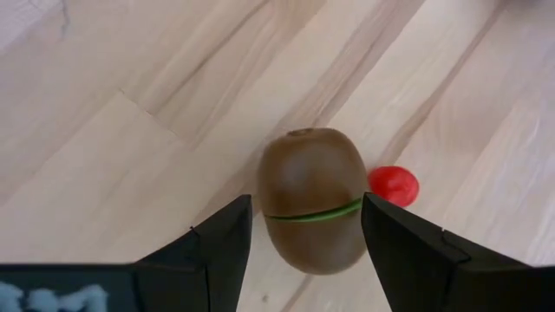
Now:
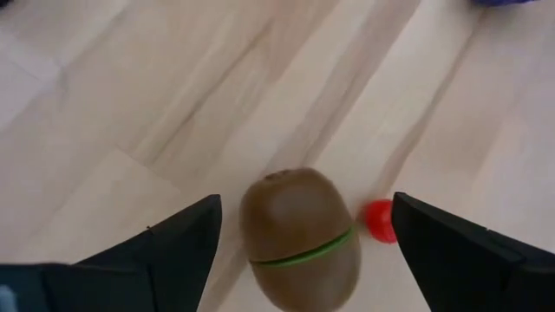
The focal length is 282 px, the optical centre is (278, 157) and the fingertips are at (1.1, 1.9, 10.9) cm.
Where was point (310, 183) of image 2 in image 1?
[333, 143]
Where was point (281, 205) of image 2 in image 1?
[302, 162]
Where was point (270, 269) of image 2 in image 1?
[283, 224]
